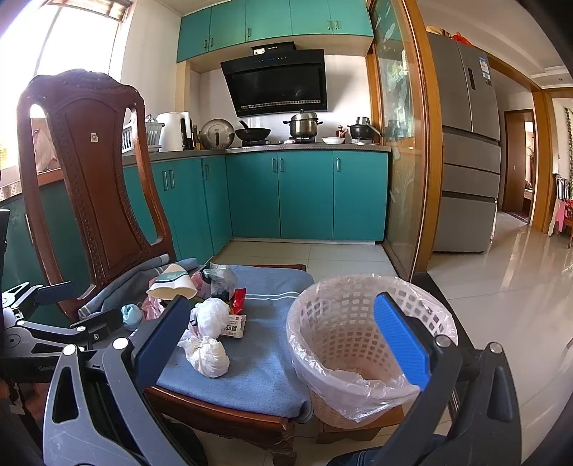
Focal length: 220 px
shallower of the spot at pixel (x=434, y=170) and the spot at pixel (x=326, y=45): the spot at pixel (x=434, y=170)
3D dist the spot at pixel (x=342, y=102) to the spot at pixel (x=203, y=180): 1.49m
camera range gap the spot at pixel (x=342, y=102) over the spot at pixel (x=313, y=57): 0.44m
depth reading for the spot at pixel (x=442, y=144): 0.97m
